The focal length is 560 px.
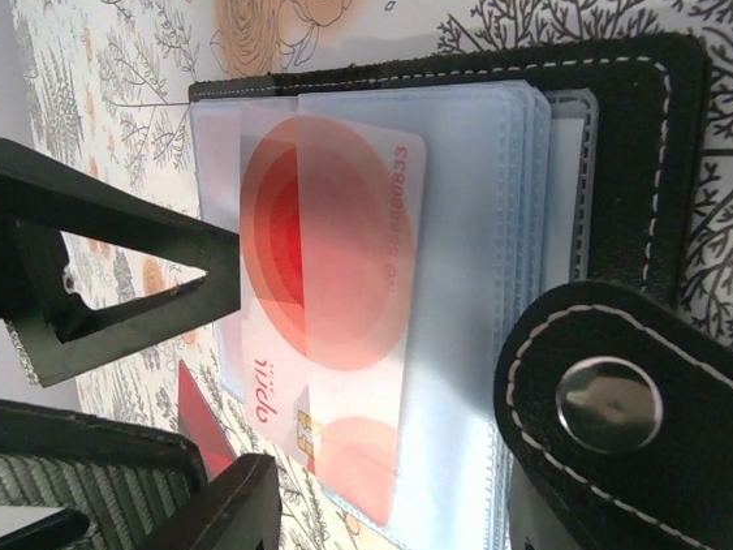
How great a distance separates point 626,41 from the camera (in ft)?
0.23

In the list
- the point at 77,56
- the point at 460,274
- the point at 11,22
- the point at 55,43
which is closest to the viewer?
the point at 460,274

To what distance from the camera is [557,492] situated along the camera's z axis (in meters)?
0.07

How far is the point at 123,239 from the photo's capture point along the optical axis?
139 mm

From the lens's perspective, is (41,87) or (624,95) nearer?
(624,95)

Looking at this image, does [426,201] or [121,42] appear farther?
[121,42]

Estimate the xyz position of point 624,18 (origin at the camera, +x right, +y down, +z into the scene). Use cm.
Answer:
(3.4, -3.4, 7.2)

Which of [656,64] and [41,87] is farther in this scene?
[41,87]

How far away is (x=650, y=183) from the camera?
2.69 inches

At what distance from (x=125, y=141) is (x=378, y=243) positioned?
0.22 m

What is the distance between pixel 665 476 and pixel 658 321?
0.02 metres

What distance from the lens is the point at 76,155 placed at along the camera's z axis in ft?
1.26

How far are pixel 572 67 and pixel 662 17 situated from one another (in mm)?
12

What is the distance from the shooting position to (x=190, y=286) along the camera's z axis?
0.488 feet

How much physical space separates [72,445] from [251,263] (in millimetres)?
68

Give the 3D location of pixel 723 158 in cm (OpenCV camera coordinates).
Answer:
(4.3, -1.4, 6.5)

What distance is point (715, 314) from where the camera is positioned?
0.226 ft

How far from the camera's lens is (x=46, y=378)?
160 mm

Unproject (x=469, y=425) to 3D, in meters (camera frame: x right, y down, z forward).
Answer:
(0.018, 0.026, 0.096)

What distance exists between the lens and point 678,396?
0.07m

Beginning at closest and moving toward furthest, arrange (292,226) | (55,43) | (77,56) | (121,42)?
(292,226) < (121,42) < (77,56) < (55,43)

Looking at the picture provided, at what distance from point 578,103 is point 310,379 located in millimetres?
85

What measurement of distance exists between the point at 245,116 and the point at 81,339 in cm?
7.6
